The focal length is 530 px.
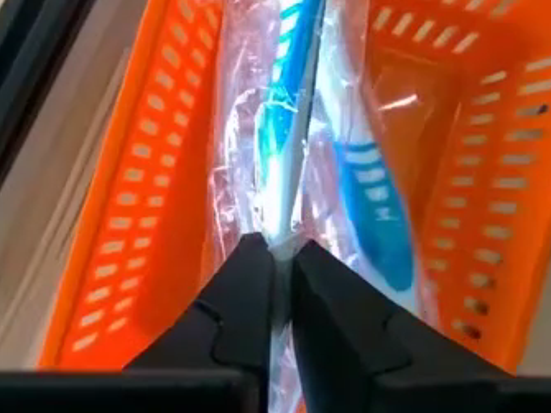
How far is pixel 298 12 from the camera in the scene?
0.112 metres

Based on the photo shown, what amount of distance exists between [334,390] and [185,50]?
100mm

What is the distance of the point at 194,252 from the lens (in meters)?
0.181

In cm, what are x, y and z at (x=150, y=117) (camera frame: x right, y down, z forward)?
(-3.2, -2.3, 13.5)

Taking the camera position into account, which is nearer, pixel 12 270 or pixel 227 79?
pixel 227 79

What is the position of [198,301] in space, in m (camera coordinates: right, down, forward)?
(-0.011, 0.014, 0.076)

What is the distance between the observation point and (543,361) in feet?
0.634

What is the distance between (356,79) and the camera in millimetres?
121

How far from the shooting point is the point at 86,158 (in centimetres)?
18.5

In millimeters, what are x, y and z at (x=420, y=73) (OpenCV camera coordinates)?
(49, -46, 185)

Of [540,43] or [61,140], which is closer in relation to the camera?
[540,43]

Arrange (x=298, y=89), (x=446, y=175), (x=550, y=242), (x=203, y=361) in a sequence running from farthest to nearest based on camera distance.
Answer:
(x=446, y=175) → (x=550, y=242) → (x=298, y=89) → (x=203, y=361)

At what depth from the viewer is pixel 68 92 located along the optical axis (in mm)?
184

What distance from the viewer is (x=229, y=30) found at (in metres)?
0.129

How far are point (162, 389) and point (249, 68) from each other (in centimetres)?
10.1

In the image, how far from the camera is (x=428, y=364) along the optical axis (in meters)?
0.063

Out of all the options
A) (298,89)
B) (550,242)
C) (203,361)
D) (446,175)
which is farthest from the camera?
(446,175)

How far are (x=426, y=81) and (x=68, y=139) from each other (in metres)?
0.127

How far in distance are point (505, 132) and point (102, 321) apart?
0.125m

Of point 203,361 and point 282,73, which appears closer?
point 203,361

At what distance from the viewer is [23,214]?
0.184 metres

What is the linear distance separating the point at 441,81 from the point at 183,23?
0.095 m

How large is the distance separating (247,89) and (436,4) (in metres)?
0.067
